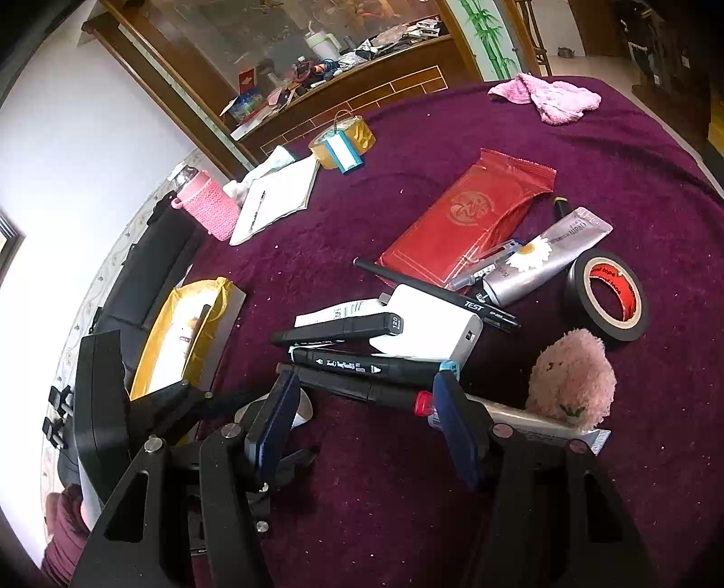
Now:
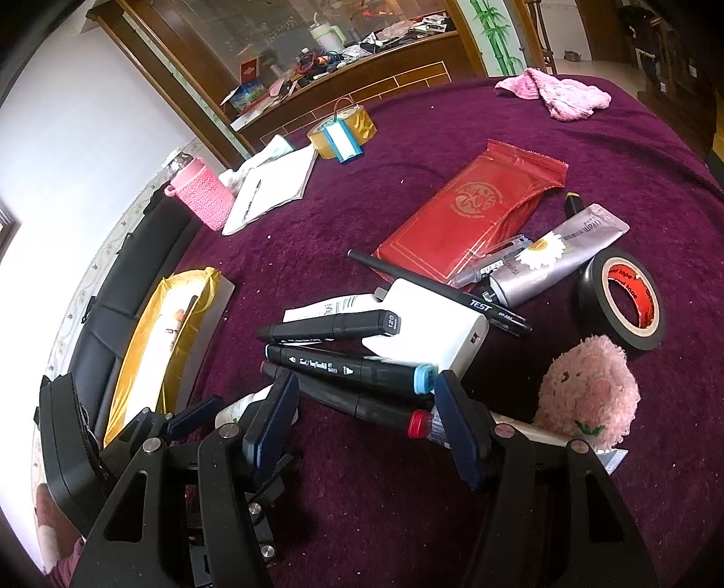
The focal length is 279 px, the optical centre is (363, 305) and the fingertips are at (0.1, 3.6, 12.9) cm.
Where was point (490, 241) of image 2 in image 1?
[483, 246]
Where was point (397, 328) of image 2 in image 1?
[400, 328]
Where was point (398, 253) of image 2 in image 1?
[399, 260]
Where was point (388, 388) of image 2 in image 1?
[395, 380]
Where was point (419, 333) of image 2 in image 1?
[421, 331]
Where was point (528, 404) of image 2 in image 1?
[521, 394]
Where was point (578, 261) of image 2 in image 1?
[563, 262]
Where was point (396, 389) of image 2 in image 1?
[401, 381]
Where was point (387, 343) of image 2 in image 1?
[392, 342]
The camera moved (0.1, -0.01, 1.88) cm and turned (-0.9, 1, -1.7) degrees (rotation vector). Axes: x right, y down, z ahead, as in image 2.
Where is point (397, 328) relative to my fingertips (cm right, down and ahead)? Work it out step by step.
Same point in image 1: (400, 328)
Lens distortion: small
Corrected for the turn = (400, 328) rotated by (0.9, -1, 1.7) degrees = (394, 325)
Disparity in x = 394 - 397 = -3 px, too small to triangulate
Depth by eye ≈ 14.1 cm
Right of the camera = (x - centre x) × depth / focal length = (397 - 363) × 14.1 / 279 = 1.7 cm
Down from the camera = (y - centre y) × depth / focal length = (328 - 305) × 14.1 / 279 = 1.2 cm
From the fingertips = (right, down, depth) - fingertips = (1.7, 1.2, 14.1) - (0.1, 3.6, 12.9) = (1.6, -2.4, 1.2) cm
Between the fingers? no
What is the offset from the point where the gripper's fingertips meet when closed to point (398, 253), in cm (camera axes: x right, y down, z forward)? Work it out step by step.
Same point in image 1: (399, 260)
Lens distortion: small
Corrected for the turn = (399, 260) rotated by (0.9, -1, 1.7) degrees = (396, 257)
Disparity in y = 257 - 253 = 4 px, too small to triangulate
Depth by eye ≈ 19.3 cm
Right of the camera = (x - centre x) × depth / focal length = (398 - 363) × 19.3 / 279 = 2.4 cm
Down from the camera = (y - centre y) × depth / focal length = (253 - 305) × 19.3 / 279 = -3.6 cm
From the fingertips = (right, down, depth) - fingertips = (2.4, -3.6, 19.3) - (0.1, 3.6, 12.9) = (2.3, -7.2, 6.4) cm
Between the fingers? no
